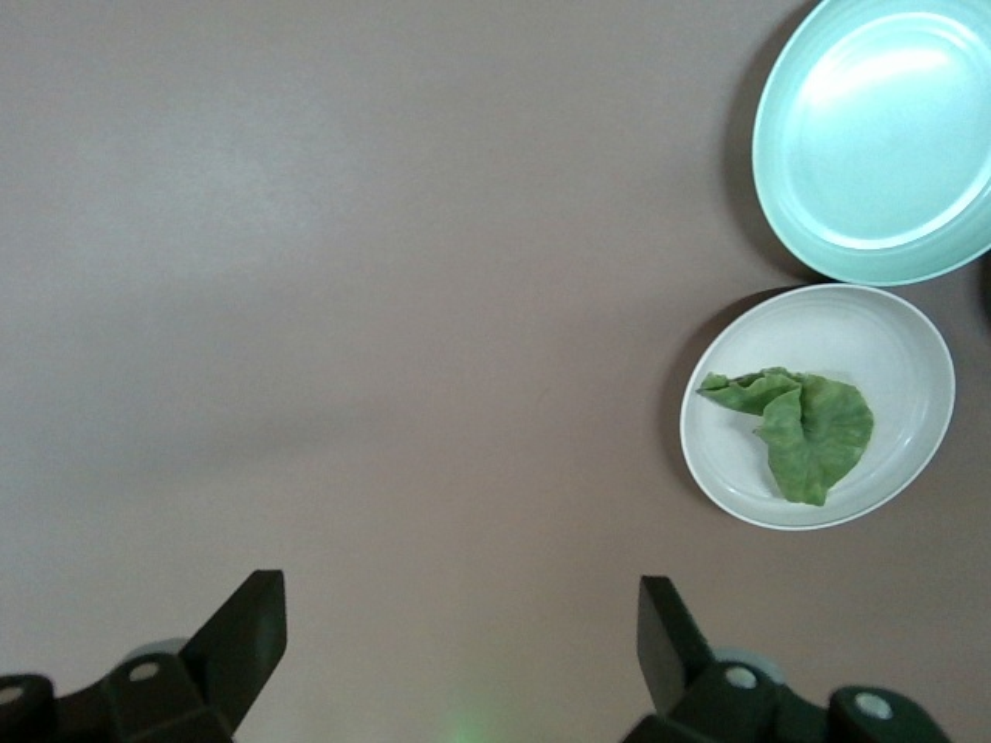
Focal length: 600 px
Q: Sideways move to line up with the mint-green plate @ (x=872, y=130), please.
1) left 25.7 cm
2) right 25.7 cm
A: 2
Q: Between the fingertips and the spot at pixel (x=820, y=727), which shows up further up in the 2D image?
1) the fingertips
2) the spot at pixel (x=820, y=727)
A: 1
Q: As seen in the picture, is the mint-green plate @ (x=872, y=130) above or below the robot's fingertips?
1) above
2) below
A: 1
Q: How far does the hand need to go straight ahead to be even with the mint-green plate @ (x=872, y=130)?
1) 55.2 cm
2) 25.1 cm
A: 2
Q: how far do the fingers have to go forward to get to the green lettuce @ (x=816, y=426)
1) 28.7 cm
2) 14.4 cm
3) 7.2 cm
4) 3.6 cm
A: 1
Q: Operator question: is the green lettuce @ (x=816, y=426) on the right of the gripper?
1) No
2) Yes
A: 2
